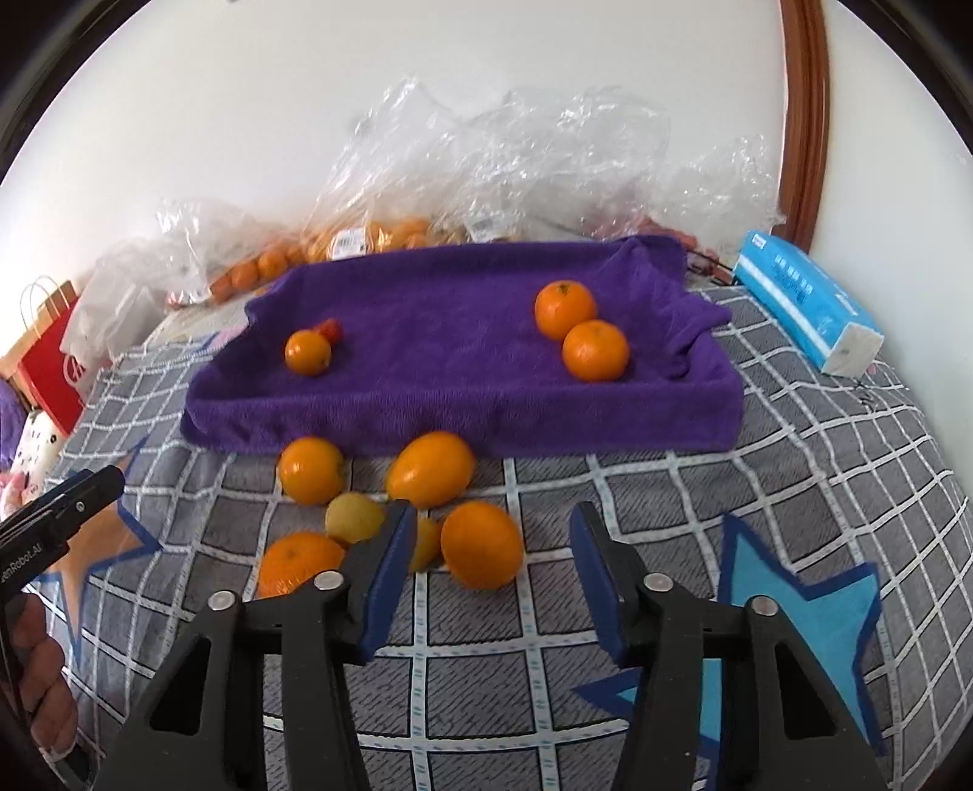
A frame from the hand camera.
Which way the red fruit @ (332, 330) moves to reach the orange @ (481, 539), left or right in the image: right.
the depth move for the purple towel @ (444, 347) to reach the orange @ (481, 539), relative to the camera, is closer
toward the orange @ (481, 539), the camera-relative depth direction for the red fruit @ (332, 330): closer
